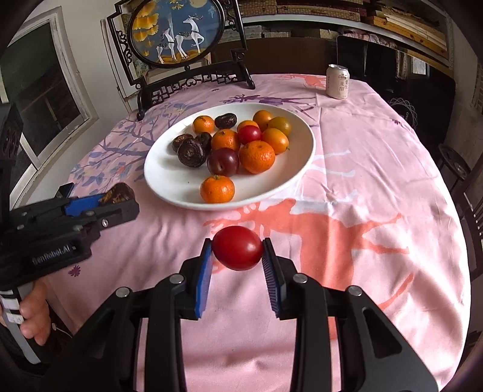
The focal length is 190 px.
Which is nearer to the camera, would you say: the drink can at (x=338, y=82) or the white plate at (x=163, y=180)?
Answer: the white plate
the red tomato at (x=237, y=247) how wide
In millimetres, please.
Answer: around 32 mm
